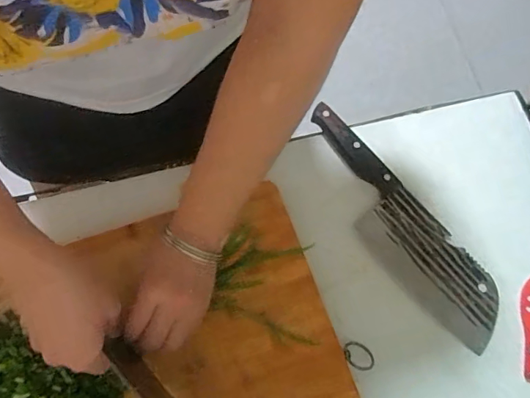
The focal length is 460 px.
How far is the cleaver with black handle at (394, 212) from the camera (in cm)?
49.7
